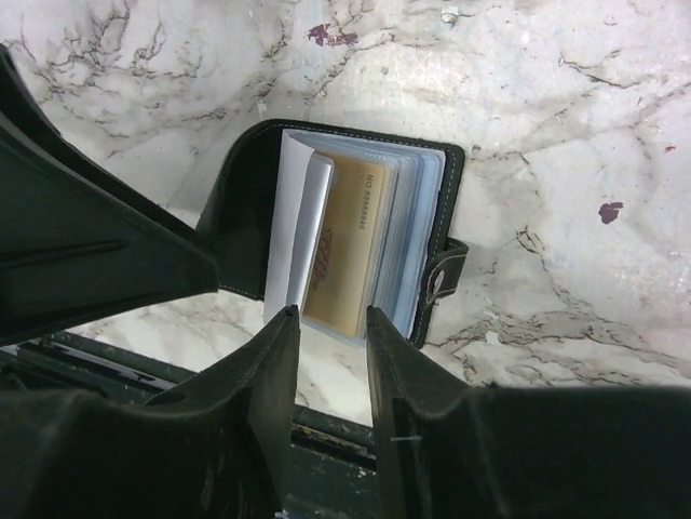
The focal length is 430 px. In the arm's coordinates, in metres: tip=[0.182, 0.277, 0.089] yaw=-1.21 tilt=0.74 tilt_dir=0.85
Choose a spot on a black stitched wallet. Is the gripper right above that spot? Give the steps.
Black stitched wallet: pixel (245, 215)
Where the gripper would land: (391, 272)
Error right in the image ≈ -0.075 m
Error up in the image ≈ 0.027 m
Image right, in the arm's axes = (cos(yaw), sin(yaw)) = (cos(-1.21), sin(-1.21)) = (0.353, -0.936)
Image up, in the arm's axes = (-sin(yaw), cos(yaw)) = (0.936, 0.353)
Move = error right × image right + error up × image up = -0.075 × (0.353, -0.936) + 0.027 × (0.936, 0.353) = (-0.001, 0.080) m
Target = tip + move = (0.182, 0.277) + (-0.001, 0.080) = (0.181, 0.357) m
Length of the move = √((-0.001)² + 0.080²) = 0.080 m
Lined up (within 0.02 m)? 0.080 ≥ 0.02, so no
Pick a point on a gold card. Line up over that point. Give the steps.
Gold card: pixel (343, 249)
Where the gripper would land: (391, 272)
Error right in the image ≈ -0.020 m
Error up in the image ≈ 0.013 m
Image right, in the arm's axes = (cos(yaw), sin(yaw)) = (cos(-1.21), sin(-1.21)) = (0.353, -0.936)
Image up, in the arm's axes = (-sin(yaw), cos(yaw)) = (0.936, 0.353)
Move = error right × image right + error up × image up = -0.020 × (0.353, -0.936) + 0.013 × (0.936, 0.353) = (0.005, 0.023) m
Target = tip + move = (0.182, 0.277) + (0.005, 0.023) = (0.187, 0.300) m
Length of the move = √(0.005² + 0.023²) = 0.024 m
Lined up to begin with (within 0.02 m)? 0.024 ≥ 0.02, so no
